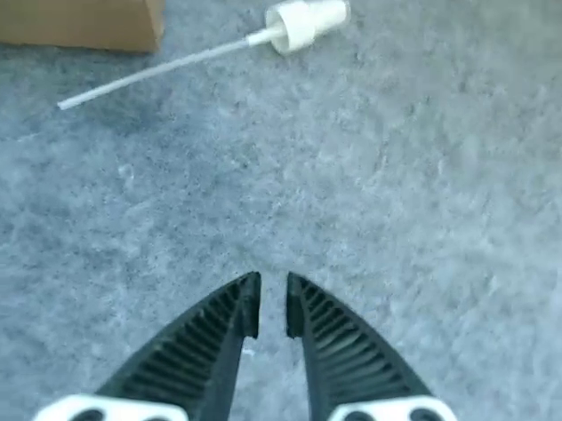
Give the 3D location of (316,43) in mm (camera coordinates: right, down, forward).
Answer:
(19, -91, 218)

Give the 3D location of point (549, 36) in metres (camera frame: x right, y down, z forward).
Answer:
(0.164, -0.106, 0.239)

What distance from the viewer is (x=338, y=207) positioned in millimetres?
197

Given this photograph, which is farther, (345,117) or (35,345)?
(345,117)

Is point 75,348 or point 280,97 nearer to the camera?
point 75,348

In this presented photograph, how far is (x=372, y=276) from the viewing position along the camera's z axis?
191mm

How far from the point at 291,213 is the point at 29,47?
151mm

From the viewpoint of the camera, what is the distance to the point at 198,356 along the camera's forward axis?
3.56 inches

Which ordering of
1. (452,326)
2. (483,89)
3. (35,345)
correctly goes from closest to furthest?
(35,345)
(452,326)
(483,89)

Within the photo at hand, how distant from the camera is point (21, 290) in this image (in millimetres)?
173

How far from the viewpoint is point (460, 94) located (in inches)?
8.70

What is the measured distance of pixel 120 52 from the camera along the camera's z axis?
7.98 inches

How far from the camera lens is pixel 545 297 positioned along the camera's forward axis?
7.80 inches

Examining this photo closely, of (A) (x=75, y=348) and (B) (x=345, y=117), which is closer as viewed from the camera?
(A) (x=75, y=348)

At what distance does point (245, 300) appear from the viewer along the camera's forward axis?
0.11m

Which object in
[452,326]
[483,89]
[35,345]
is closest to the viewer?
[35,345]

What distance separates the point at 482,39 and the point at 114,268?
0.23 m

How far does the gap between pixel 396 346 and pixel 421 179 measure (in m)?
0.08

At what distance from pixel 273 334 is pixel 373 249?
6.2 cm

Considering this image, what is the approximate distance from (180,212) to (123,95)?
65mm

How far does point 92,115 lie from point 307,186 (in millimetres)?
108

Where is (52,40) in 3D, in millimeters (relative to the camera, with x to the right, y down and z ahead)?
(-107, -80, 191)

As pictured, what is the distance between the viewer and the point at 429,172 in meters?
0.21
